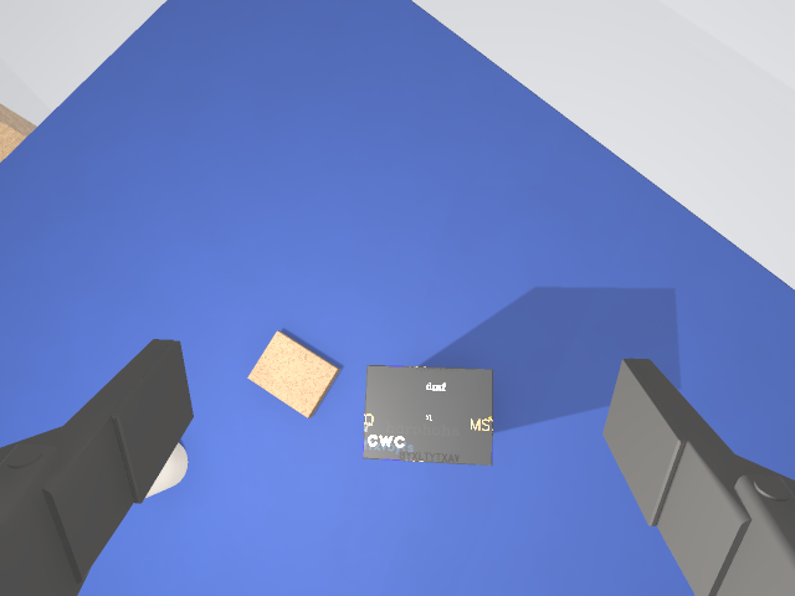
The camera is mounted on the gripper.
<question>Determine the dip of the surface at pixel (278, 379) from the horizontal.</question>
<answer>0 deg</answer>
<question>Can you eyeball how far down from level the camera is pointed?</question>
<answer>77 deg</answer>
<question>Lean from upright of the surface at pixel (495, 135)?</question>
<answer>90 deg</answer>
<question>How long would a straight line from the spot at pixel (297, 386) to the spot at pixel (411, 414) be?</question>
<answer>26.0 centimetres</answer>
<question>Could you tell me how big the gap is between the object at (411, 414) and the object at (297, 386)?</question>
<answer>7.3 centimetres</answer>
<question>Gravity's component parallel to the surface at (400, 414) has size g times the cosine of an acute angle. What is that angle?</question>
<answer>90 deg</answer>
